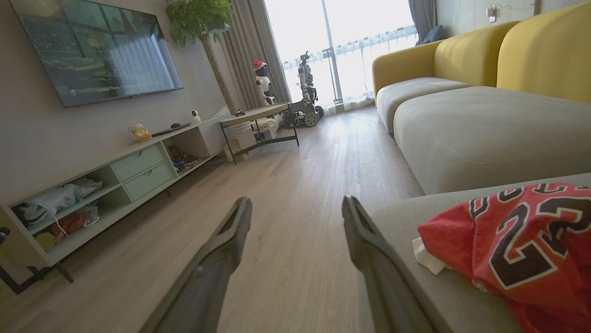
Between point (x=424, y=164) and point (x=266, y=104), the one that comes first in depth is point (x=424, y=164).
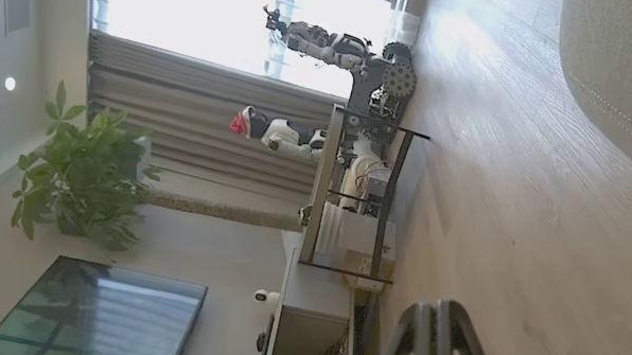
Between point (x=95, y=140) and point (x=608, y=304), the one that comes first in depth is point (x=608, y=304).
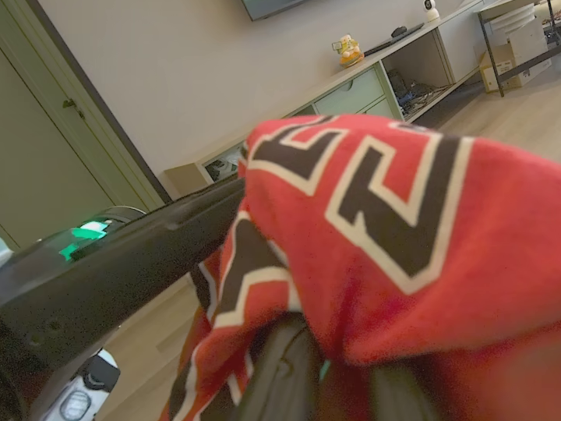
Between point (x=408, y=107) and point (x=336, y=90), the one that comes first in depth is point (x=336, y=90).
